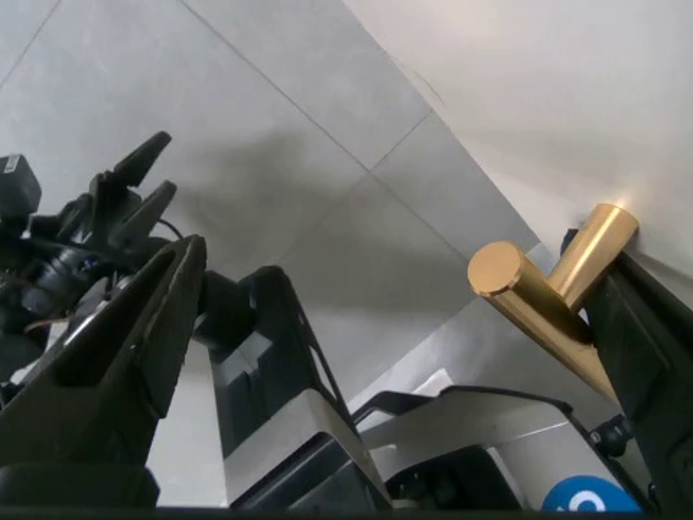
The camera sees the point at (275, 369) at a depth of 54.2 cm.
The z-distance from the camera to the point at (238, 415) is 54.2 cm.
The photo places the point at (299, 337) at a depth of 55.0 cm.
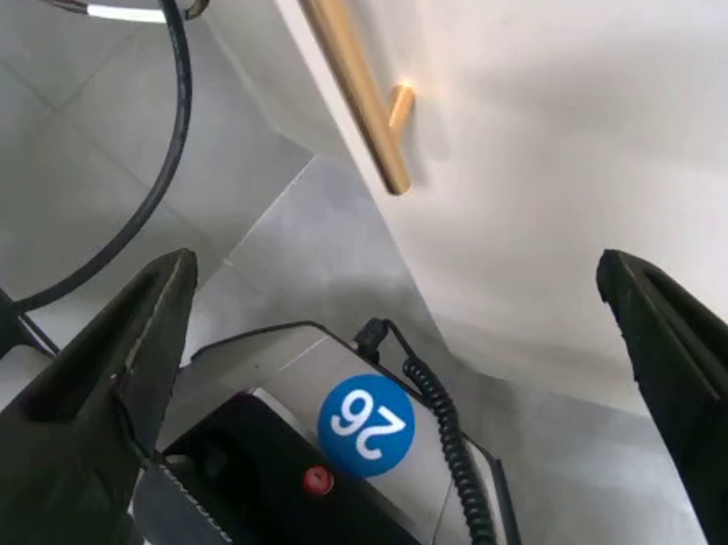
The camera sees the point at (357, 409) at a depth of 61.9 cm.
The z-distance from the camera to the point at (536, 488) is 63.9 cm.
The photo places the point at (388, 380) at a depth of 62.5 cm.
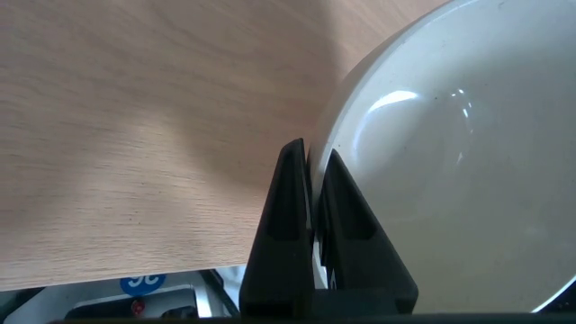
The camera sees the point at (385, 22) at a depth of 21.8 cm.
The z-distance from the camera to the point at (325, 87) is 17.5 cm.
